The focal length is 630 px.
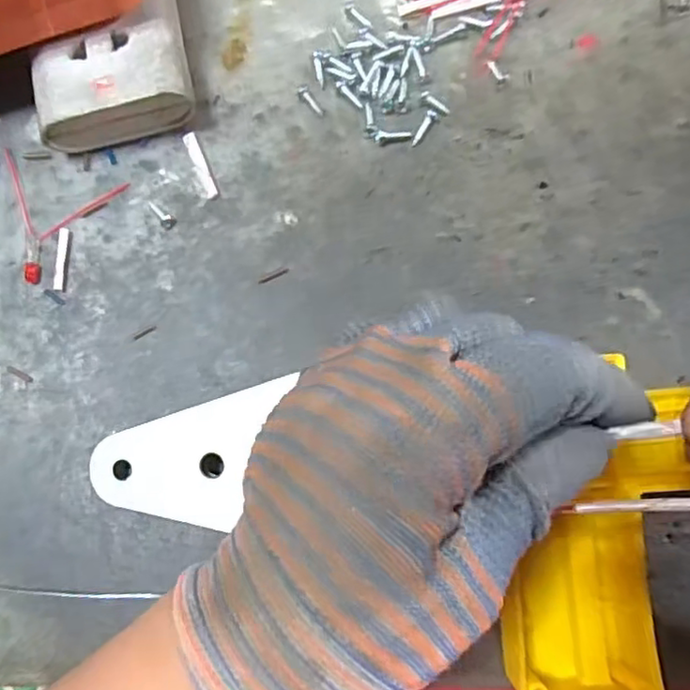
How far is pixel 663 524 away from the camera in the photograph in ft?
0.816

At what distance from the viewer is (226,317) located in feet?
0.838

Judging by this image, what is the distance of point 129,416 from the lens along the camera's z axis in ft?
0.794

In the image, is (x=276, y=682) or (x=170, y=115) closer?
(x=276, y=682)

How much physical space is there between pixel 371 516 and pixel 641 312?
17.3cm

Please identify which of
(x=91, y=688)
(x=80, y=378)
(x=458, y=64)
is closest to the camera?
(x=91, y=688)

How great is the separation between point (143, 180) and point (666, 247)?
0.208 meters

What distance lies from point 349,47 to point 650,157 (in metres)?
0.125

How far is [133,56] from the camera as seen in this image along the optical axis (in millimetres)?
243

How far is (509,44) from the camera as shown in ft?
0.930

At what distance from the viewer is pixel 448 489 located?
0.458ft

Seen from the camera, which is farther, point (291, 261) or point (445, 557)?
point (291, 261)

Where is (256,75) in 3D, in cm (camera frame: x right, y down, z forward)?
(-4.1, -11.2, 27.6)

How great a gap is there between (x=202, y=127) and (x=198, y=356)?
98 mm

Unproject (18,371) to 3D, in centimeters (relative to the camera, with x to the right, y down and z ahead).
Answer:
(-13.9, 1.2, 24.5)

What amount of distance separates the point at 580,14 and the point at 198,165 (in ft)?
0.534

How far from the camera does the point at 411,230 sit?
266 mm

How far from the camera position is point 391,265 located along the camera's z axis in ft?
0.863

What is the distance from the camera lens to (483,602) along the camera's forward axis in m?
0.148

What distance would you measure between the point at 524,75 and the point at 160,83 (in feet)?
0.475

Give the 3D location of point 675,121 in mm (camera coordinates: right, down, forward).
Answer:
(121, -82, 279)

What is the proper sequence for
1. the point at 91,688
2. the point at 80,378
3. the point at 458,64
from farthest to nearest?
the point at 458,64 → the point at 80,378 → the point at 91,688

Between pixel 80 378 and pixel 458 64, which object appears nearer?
pixel 80 378
